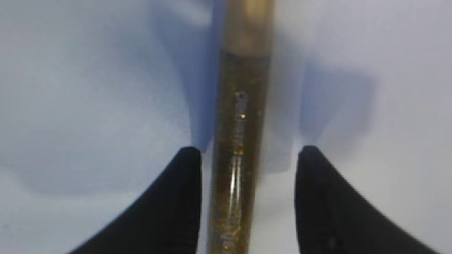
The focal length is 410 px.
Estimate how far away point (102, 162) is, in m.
0.130
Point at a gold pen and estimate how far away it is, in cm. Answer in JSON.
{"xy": [246, 50], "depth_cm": 10.5}
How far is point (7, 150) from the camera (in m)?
0.127
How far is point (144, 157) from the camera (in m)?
0.130
